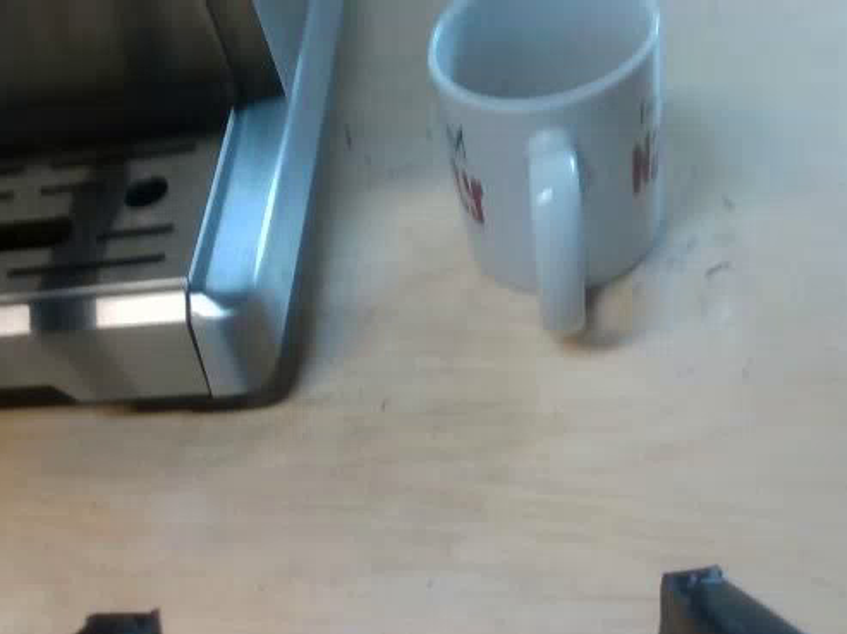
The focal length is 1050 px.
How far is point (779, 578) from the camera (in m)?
0.332
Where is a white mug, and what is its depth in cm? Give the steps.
Position in the image: (574, 231)
Opposite edges: (452, 167), (658, 165)
Span in the image = sqrt((658 - 452)**2 + (167 - 165)**2) = 206 px
Actual span ~ 7.5 cm
Distance from the camera = focal length * actual span / span in the image = 1050 * 7.5 / 206 = 38.2 cm
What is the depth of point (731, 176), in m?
0.439
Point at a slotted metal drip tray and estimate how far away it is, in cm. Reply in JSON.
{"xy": [105, 219], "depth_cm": 41.9}
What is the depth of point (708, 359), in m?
0.386
